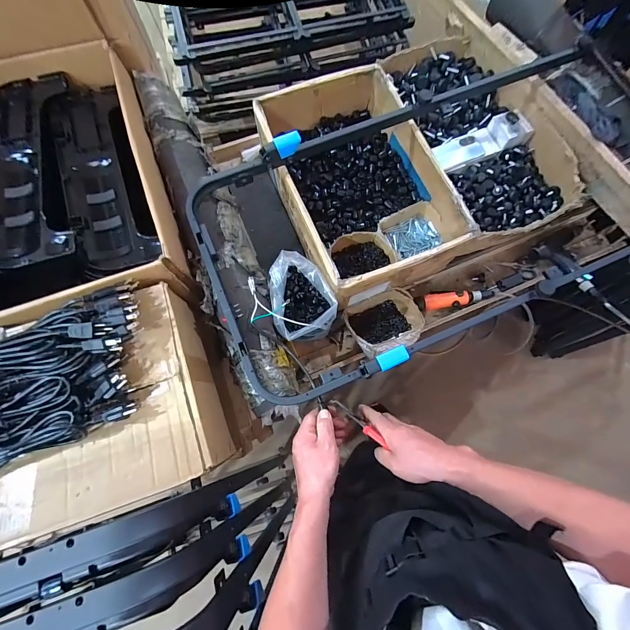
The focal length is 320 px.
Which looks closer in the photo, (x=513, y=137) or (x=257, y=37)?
(x=513, y=137)

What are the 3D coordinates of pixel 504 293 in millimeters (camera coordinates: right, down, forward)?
(506, -58, 850)

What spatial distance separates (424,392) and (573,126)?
1035 mm

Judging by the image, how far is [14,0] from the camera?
670mm

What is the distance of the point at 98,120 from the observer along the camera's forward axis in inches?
28.61

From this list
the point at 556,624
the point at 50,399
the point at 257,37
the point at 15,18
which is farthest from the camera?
the point at 257,37

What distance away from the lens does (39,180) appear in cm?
62.7

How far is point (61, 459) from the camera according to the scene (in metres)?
0.507

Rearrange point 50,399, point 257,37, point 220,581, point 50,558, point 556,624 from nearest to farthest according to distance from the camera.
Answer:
point 556,624
point 50,558
point 220,581
point 50,399
point 257,37

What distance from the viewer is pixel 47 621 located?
13.02 inches

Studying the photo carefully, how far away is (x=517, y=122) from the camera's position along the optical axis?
2.759 feet

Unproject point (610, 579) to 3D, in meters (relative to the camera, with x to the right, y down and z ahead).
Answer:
(0.315, 0.283, 0.340)

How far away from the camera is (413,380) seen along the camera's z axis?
1.400 metres

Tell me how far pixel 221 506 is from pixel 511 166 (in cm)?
103.4

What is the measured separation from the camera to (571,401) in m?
1.484

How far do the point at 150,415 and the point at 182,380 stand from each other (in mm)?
79

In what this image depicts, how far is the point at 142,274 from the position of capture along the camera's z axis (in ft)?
1.857

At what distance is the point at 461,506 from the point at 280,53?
185.4cm

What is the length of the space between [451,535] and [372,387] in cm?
98.8

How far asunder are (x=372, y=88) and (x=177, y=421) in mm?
927

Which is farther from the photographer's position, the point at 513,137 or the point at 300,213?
the point at 513,137

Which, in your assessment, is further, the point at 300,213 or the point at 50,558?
the point at 300,213

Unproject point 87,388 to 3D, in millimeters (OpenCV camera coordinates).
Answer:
(-367, 119, 515)
